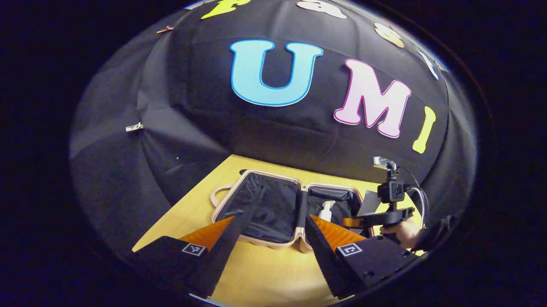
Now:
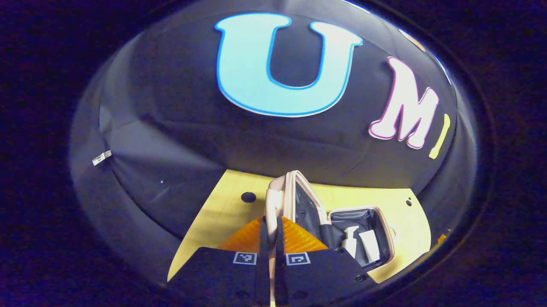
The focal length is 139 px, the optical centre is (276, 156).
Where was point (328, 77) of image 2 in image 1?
[297, 79]
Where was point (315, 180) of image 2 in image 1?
[303, 167]
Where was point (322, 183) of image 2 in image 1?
[310, 170]
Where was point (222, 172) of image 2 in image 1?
[227, 156]
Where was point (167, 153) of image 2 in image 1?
[186, 134]
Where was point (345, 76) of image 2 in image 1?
[309, 78]
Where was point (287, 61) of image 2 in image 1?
[272, 72]
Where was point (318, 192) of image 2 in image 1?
[303, 176]
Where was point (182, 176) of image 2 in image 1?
[194, 155]
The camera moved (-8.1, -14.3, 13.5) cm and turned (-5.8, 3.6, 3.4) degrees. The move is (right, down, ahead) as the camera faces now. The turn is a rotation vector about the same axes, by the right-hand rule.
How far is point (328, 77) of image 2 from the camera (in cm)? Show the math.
In image 1: (297, 79)
Lens distortion: too large to triangulate
Depth ≈ 23.4 cm
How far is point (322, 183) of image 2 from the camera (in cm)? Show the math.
In image 1: (310, 170)
Lens distortion: too large to triangulate
Depth ≈ 57.1 cm
